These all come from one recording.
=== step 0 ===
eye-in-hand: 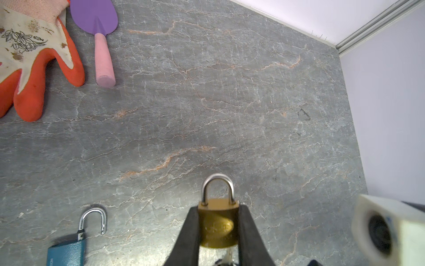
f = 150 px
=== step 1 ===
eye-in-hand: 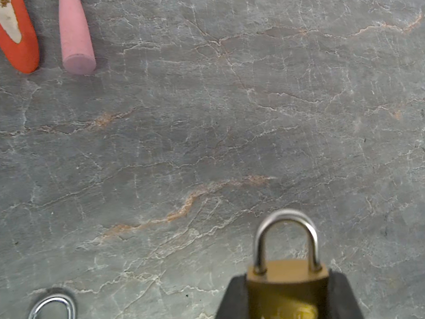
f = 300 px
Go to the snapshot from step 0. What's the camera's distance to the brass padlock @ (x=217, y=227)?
~7.7 cm
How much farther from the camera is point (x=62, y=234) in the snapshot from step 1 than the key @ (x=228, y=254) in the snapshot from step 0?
24.3 cm
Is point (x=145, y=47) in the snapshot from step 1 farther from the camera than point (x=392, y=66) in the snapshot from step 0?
No
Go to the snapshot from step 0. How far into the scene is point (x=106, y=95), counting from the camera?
~26.6 cm
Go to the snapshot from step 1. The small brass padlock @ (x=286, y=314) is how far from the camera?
~7.9 cm
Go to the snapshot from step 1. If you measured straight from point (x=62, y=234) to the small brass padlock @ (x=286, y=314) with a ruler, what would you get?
~26.7 cm
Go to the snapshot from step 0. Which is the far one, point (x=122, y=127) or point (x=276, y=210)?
Point (x=276, y=210)
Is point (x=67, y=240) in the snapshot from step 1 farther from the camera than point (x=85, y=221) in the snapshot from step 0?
Yes
